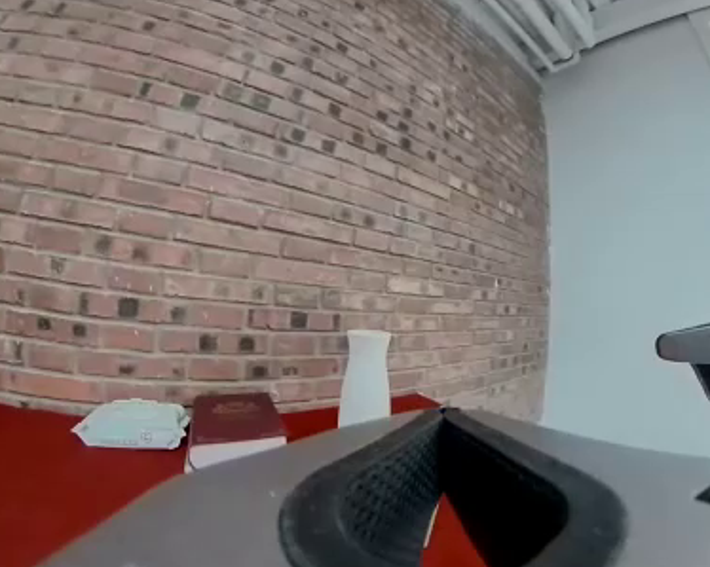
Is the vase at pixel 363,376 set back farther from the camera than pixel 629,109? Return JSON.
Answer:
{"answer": false}
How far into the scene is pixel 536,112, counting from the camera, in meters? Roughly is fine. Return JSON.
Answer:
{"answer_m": 1.32}
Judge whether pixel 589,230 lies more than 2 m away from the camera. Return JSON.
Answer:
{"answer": false}
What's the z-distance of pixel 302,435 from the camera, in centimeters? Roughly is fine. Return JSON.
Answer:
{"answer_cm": 59}
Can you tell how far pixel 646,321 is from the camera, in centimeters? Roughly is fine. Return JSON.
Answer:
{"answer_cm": 88}
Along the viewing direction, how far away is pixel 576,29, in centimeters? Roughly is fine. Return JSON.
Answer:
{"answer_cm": 87}
